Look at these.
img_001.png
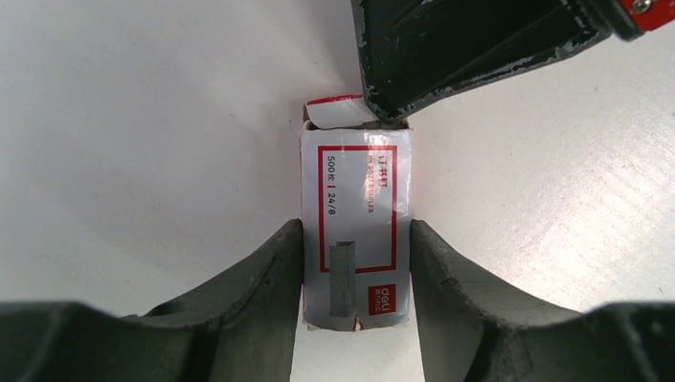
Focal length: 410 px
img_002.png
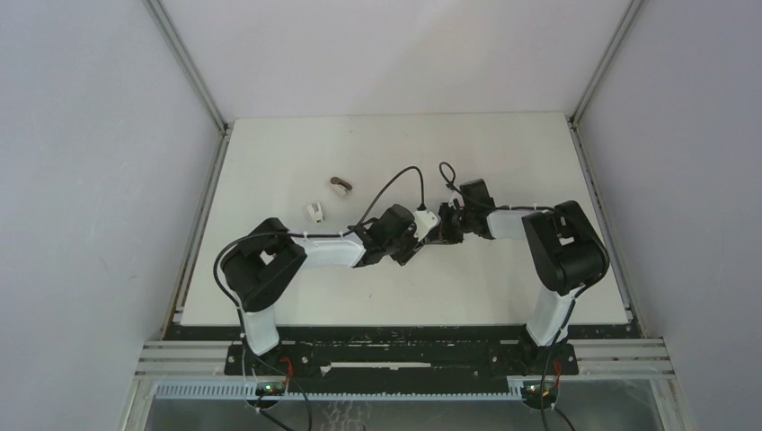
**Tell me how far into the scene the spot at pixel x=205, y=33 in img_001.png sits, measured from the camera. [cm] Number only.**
15.3

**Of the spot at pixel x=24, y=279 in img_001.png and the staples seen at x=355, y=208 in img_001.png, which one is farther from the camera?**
spot at pixel x=24, y=279 in img_001.png

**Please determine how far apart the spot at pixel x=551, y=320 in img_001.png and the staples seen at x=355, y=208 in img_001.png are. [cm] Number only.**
7.8

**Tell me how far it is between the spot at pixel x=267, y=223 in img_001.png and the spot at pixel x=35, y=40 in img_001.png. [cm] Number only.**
11.4

